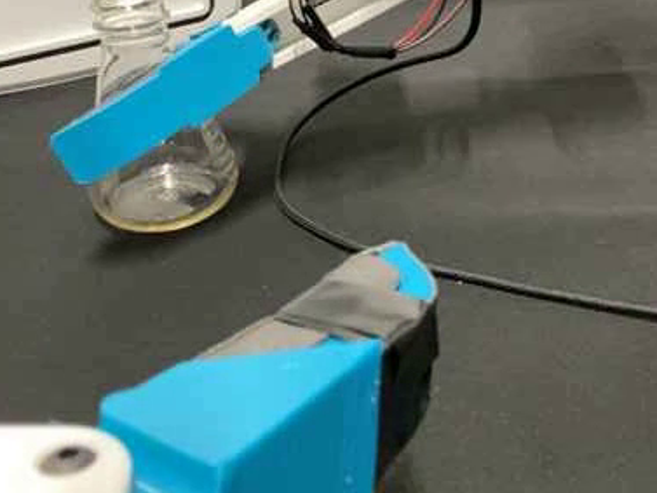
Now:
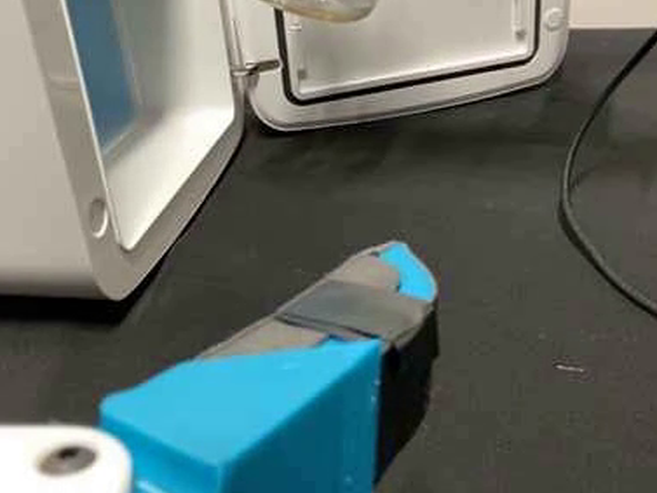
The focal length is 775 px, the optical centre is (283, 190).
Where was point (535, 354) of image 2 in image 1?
[156, 277]
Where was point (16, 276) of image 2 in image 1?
out of view
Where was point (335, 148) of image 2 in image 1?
[15, 113]
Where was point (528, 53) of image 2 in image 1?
[206, 9]
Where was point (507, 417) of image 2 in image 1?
[117, 334]
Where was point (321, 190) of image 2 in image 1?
out of view
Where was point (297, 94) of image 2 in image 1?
out of view
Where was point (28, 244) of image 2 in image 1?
out of view
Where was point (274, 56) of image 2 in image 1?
out of view
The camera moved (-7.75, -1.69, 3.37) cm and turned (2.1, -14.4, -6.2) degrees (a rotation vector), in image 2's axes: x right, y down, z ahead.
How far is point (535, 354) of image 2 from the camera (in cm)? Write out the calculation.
In image 1: (156, 277)
Lens distortion: small
Corrected for the turn = (156, 277) rotated by (-2.1, 14.4, 6.2) degrees = (341, 301)
Parallax in x = 341 - 535 = -194 px
Pixels from centre = 341 - 283 = 58 px
Depth = (focal length · move right - pixels from centre · move ahead) / parallax = (775 · (-7.75) - 58 · 3.37) / (-194) = (-6006.25 - 195.46) / (-194) = -6201.71 / (-194) = 32.0 cm
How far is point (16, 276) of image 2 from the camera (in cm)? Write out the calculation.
In image 1: out of view, so can't triangulate
Depth by eye ≈ 36.7 cm
